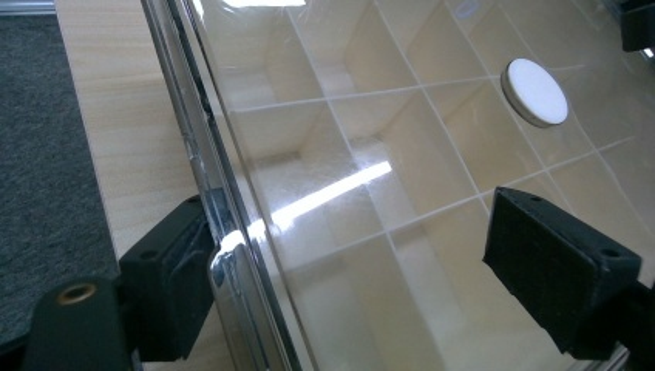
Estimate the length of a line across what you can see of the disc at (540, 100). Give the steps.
Physical size ≈ 3.4 cm
Edges: (507, 66), (561, 121)
Size in pixels = √((561 − 507)² + (121 − 66)²) = 77 px
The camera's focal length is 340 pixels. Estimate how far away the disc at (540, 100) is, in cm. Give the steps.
Depth = focal length × physical size ÷ size in pixels = 340 × 3.4 ÷ 77 = 15.0 cm
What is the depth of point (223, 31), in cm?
16.8
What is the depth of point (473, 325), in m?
0.175
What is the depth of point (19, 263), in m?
0.641
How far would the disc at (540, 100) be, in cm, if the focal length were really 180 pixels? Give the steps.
Depth = focal length × physical size ÷ size in pixels = 180 × 3.4 ÷ 77 = 7.9 cm
